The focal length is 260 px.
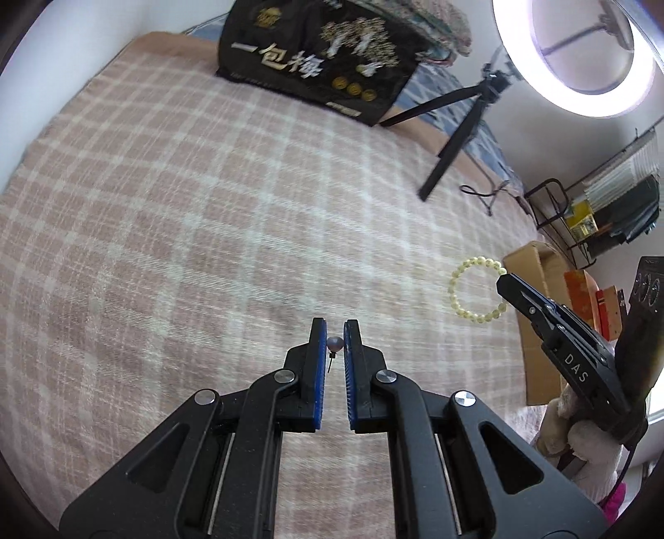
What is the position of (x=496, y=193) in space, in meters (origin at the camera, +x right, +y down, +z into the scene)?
(0.342, -0.143, 0.444)

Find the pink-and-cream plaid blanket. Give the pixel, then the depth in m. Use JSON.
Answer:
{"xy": [186, 216], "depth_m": 0.164}

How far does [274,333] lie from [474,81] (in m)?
1.731

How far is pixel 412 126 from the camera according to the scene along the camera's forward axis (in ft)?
1.240

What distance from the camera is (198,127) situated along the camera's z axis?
19.6cm

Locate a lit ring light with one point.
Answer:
(577, 62)

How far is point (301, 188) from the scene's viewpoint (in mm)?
222

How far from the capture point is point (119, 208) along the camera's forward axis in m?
0.139

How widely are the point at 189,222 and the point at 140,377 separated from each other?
11.3cm

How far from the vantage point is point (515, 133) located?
1.335 meters

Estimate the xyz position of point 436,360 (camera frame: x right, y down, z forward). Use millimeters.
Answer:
(99, 94, 216)

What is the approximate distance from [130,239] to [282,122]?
7.66 inches

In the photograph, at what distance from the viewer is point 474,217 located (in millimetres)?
349

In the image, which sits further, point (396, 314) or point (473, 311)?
point (473, 311)

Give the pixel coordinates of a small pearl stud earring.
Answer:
(334, 344)

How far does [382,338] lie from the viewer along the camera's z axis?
0.658 feet

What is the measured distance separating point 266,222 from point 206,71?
240mm

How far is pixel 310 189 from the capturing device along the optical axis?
0.225 m

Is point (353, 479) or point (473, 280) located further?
point (473, 280)

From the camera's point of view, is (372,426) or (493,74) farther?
(493,74)
